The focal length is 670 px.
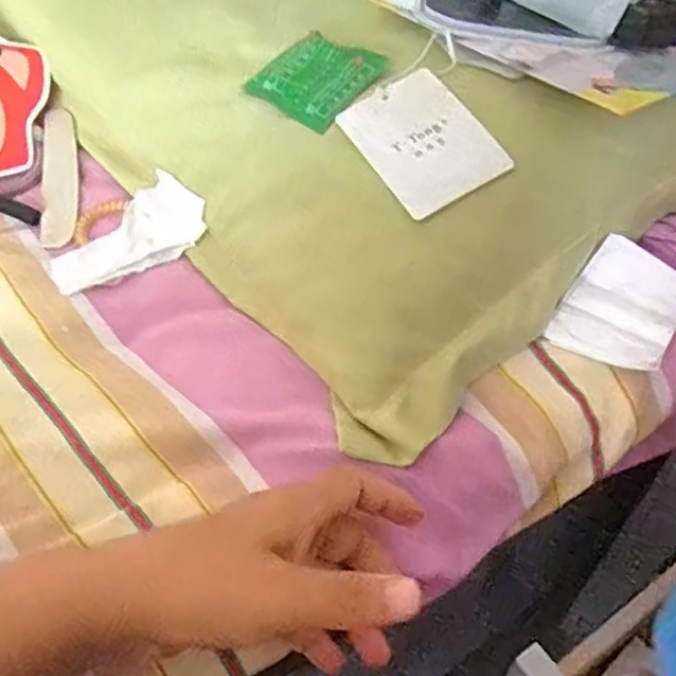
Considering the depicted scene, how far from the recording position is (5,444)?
1.116ft

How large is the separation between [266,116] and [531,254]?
0.615ft

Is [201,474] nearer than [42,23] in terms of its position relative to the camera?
Yes

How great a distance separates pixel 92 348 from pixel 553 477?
269 mm

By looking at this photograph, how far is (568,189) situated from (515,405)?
0.127 metres

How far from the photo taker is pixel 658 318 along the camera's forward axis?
40.2cm

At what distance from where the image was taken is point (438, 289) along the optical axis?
0.362m

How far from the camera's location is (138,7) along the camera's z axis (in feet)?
1.692

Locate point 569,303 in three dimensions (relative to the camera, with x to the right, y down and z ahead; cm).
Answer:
(14.0, -2.1, 40.4)

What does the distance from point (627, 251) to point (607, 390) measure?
0.096 m

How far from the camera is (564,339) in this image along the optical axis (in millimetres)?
388

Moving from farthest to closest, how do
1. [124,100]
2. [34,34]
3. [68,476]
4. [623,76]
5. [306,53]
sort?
[34,34] > [124,100] > [306,53] > [623,76] > [68,476]

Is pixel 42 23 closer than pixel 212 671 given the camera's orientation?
No

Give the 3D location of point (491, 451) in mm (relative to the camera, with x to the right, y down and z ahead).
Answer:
(84, 62, 365)

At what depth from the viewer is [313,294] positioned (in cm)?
36.8

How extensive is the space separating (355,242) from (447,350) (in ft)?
0.255

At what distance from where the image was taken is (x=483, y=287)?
0.366 metres

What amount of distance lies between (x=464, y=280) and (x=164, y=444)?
180 mm

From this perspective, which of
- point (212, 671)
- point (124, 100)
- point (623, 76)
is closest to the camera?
point (212, 671)

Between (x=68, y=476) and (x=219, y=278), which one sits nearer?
(x=68, y=476)

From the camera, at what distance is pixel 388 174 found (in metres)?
0.376

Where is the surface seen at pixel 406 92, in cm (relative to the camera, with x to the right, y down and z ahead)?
(4.1, -14.8, 40.3)

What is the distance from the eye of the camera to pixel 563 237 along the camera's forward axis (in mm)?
382
